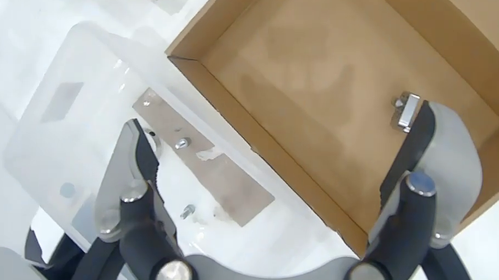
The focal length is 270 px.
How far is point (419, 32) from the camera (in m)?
0.29
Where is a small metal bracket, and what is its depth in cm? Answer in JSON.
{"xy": [406, 103], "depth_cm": 27.6}
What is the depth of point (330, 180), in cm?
31.3
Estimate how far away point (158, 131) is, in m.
0.35
